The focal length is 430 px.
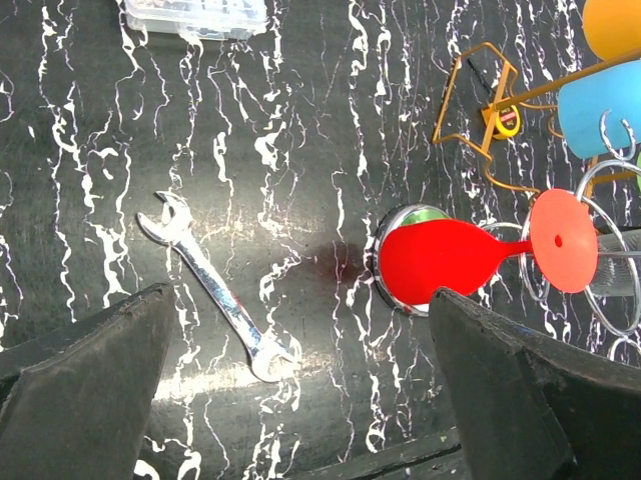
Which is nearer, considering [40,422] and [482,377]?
[40,422]

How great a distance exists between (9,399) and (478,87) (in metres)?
0.702

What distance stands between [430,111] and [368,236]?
0.685 feet

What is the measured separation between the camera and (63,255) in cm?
36.9

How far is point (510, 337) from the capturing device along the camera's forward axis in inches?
3.82

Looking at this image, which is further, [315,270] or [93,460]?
[315,270]

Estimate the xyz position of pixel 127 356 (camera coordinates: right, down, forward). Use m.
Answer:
(-0.050, 0.030, 0.110)

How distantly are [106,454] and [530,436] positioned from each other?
93 mm

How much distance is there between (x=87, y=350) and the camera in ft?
0.294

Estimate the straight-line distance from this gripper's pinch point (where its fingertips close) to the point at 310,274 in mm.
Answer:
339

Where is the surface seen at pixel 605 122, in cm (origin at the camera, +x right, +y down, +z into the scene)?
(26.3, -10.9, 40.6)

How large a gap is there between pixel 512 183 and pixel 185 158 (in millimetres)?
494

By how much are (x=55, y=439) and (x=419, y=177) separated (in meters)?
0.547

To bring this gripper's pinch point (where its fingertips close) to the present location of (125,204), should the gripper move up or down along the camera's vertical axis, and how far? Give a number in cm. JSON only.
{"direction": "up", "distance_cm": 5.2}

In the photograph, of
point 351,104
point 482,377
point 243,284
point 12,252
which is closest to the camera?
point 482,377

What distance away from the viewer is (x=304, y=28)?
1.682ft

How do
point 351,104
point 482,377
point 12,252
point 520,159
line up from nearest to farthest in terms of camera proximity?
point 482,377, point 12,252, point 351,104, point 520,159

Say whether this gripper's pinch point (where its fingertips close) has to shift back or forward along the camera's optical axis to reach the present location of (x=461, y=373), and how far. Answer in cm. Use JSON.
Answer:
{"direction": "back", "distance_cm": 2.8}

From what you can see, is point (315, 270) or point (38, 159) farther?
point (315, 270)

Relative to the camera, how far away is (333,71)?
0.527 meters

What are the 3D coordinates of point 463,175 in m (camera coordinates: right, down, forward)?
(0.202, -0.092, 0.621)

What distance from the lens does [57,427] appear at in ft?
0.259

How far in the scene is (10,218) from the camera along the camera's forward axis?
353 mm

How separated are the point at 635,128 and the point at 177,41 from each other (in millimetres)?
445

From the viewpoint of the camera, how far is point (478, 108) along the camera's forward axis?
65.0 centimetres

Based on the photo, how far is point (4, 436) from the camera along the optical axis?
65 mm

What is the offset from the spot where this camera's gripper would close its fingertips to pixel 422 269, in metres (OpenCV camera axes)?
(0.100, 0.008, 0.252)
